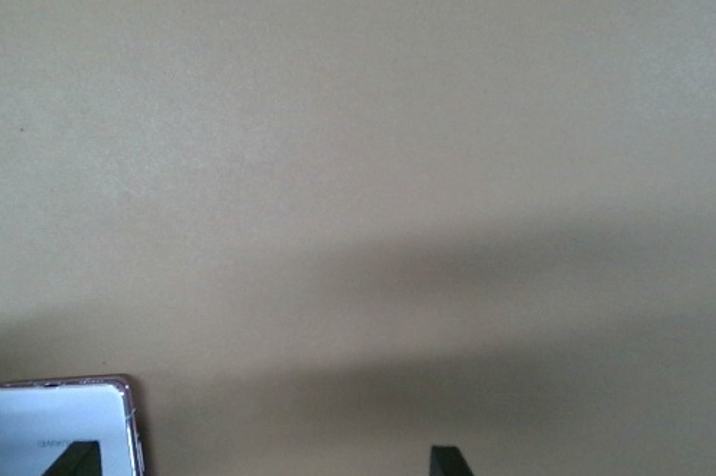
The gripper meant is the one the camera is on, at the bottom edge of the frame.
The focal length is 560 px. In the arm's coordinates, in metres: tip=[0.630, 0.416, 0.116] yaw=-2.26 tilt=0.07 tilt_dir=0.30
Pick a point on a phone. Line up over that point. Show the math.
Phone: at (36, 416)
Where the gripper would land: (299, 356)
Offset right in the image ≈ -0.130 m
Offset up in the image ≈ -0.027 m
Image right, in the arm's axes = (cos(yaw), sin(yaw)) = (cos(-2.26), sin(-2.26)) = (-0.636, -0.772)
Image up, in the arm's axes = (-sin(yaw), cos(yaw)) = (0.772, -0.636)
Move = offset right * image right + offset up * image up = -0.130 * (-0.636, -0.772) + (-0.027) * (0.772, -0.636) = (0.062, 0.118) m
Target = tip + move = (0.630, 0.416) + (0.062, 0.118) = (0.692, 0.534) m
Length of the move = sqrt(0.062^2 + 0.118^2) = 0.133 m
Lined up before the move (within 0.02 m)? 0.133 >= 0.02, so no
